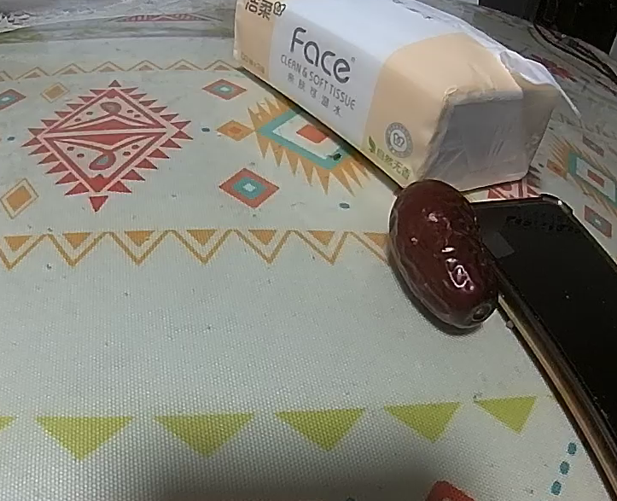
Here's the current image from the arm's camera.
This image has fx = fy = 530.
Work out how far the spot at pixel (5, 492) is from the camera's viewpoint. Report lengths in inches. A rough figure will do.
Roughly 4 in
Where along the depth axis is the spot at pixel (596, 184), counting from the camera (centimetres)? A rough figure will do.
Roughly 28 cm
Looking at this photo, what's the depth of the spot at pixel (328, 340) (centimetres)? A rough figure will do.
Roughly 15 cm
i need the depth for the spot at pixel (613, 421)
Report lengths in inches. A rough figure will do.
Roughly 5 in
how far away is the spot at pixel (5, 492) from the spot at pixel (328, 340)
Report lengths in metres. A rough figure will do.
Roughly 0.10 m
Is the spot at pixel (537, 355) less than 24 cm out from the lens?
Yes
